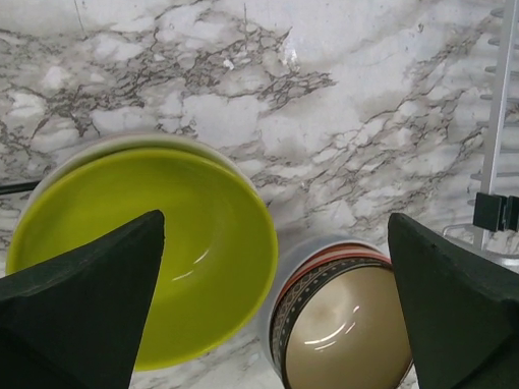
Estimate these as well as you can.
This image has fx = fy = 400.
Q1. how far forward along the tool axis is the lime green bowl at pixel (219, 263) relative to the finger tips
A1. Roughly 1.0 inches

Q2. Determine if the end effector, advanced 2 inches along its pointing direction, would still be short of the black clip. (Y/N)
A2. Y

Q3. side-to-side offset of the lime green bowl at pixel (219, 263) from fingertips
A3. 1.4 inches left

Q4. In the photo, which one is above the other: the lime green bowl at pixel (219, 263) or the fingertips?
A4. The fingertips

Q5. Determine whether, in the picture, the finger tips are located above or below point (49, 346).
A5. Above

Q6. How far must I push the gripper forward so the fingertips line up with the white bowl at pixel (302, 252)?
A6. Roughly 2.2 inches

